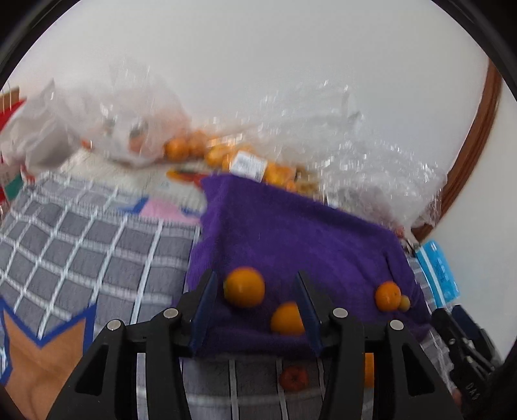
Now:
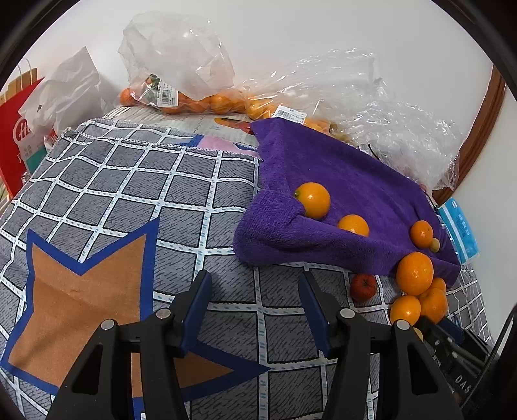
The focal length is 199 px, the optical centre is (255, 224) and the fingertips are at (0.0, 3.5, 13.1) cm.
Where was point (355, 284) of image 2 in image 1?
[283, 378]
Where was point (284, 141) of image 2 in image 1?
[228, 209]
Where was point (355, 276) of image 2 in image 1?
[285, 369]
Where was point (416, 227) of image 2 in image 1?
[381, 291]
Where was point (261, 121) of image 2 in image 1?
[212, 178]
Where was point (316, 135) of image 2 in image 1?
[273, 191]
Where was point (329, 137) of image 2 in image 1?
[289, 192]
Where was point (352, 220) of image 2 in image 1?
[286, 314]
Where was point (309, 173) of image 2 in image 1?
[257, 244]
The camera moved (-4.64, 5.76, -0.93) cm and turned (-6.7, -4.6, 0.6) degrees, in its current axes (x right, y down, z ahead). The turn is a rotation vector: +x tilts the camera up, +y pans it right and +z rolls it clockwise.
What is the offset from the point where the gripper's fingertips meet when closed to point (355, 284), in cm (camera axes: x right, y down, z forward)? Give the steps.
In image 1: (283, 378)
Lens distortion: too large to triangulate
Depth by eye ≈ 13.8 cm
Right of the camera ≈ 7.9 cm
Down from the camera ≈ 4.7 cm
From the fingertips = (right, down, depth) − fingertips = (7.9, 4.7, 13.8) − (0.0, 3.5, 13.1) = (7.9, 1.2, 0.7) cm
Between the fingers? no
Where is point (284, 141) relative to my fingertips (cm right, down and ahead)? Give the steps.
In image 1: (228, 209)
Lens distortion: too large to triangulate
Depth by eye ≈ 21.9 cm
Right of the camera ≈ 3.4 cm
Down from the camera ≈ -9.8 cm
From the fingertips = (right, down, depth) − fingertips = (3.4, -9.8, 21.9) − (0.0, 3.5, 13.1) = (3.4, -13.3, 8.8) cm
Between the fingers? no
